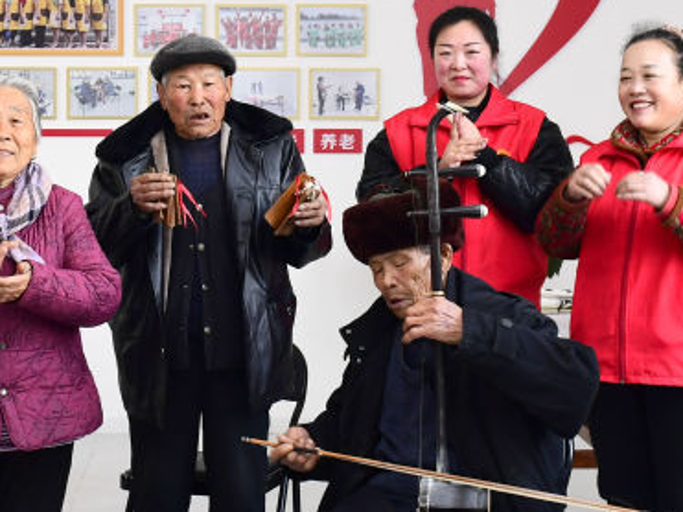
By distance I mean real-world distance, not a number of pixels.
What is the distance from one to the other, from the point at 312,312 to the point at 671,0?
2.33 meters

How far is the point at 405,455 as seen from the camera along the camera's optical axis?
276 cm

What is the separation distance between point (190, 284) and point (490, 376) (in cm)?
96

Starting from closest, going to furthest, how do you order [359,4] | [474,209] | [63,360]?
[474,209] < [63,360] < [359,4]

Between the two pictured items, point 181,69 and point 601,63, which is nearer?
point 181,69

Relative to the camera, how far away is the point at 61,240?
2.88 m

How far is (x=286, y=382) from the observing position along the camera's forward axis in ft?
11.0

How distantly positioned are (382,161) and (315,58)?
2.45m

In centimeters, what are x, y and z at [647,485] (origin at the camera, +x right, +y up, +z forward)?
(80, -60, 330)

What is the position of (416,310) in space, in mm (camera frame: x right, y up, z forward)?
(154, -110, 2537)

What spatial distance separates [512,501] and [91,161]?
3.70m

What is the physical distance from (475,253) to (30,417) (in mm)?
1283

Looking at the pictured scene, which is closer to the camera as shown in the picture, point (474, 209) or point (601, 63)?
point (474, 209)

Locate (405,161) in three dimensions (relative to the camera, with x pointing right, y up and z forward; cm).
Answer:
(18, 27, 346)

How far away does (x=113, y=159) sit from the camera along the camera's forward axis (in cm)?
330

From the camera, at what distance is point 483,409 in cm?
269

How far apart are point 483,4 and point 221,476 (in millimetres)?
3383

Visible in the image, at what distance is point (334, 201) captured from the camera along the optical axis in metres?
5.94

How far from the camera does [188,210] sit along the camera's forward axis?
10.5 feet

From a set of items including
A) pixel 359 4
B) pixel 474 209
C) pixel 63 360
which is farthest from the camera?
pixel 359 4

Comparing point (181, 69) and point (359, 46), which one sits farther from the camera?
point (359, 46)

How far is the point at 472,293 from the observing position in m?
2.74

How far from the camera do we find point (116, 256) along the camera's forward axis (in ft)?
10.6
